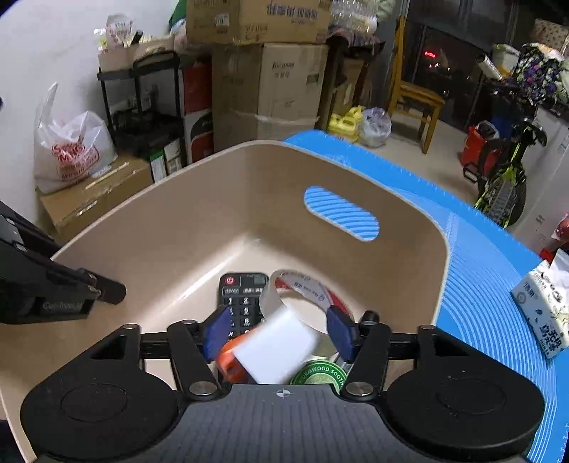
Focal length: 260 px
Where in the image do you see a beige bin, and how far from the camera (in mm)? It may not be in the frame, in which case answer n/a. (149,228), 199 millimetres
